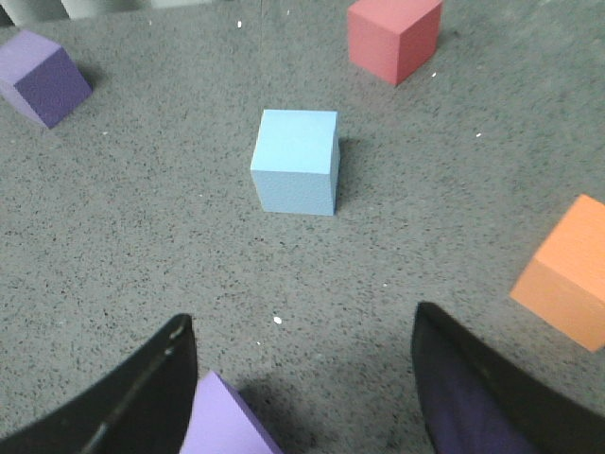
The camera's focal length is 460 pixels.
Looking down the gripper's axis, the fingertips are behind the orange cube at pixel (560, 286) by 15.0 cm.
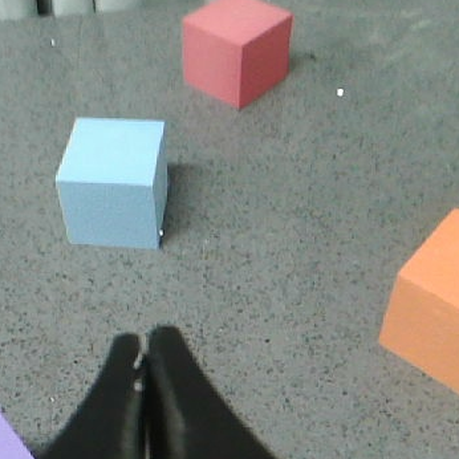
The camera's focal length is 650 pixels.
Looking down the gripper's axis, the fingertips are behind the red cube at pixel (235, 39) by 39.7 cm.
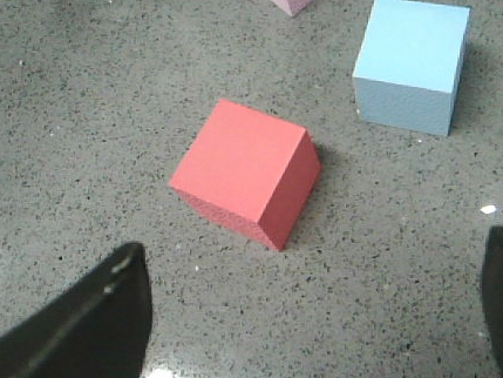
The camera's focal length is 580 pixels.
Looking down the gripper's axis, the fingertips are behind the red cube at pixel (247, 174) by 19.6 cm.
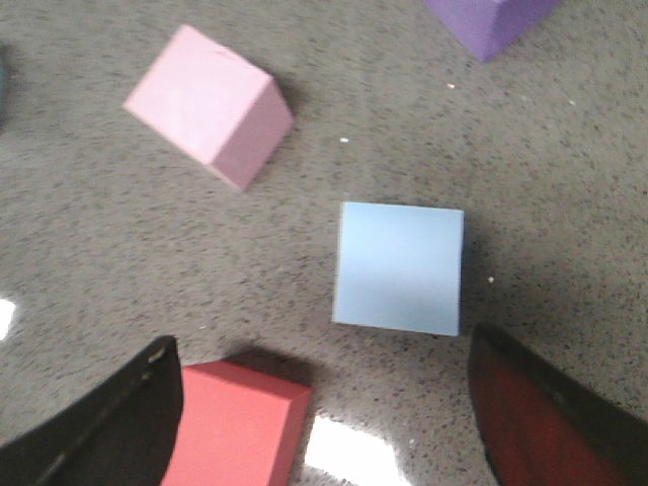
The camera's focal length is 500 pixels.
Looking down the gripper's axis, the fingertips are behind the purple cube at pixel (487, 25) by 20.5 cm.
